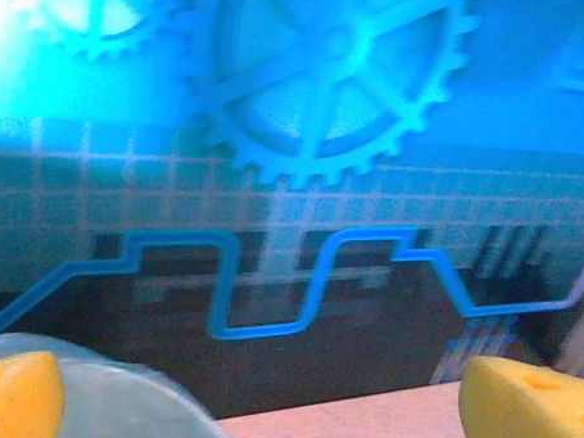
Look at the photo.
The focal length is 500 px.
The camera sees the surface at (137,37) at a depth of 36.9 cm.
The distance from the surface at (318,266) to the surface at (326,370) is 18.7 cm.
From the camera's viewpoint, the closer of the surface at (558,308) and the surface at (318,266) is the surface at (318,266).
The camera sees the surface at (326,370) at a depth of 68.7 cm.
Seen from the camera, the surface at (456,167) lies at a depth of 57.4 cm.
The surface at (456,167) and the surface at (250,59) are 28.1 cm apart.
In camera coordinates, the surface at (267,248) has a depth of 53.3 cm.
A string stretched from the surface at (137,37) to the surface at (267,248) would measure 25.3 cm.
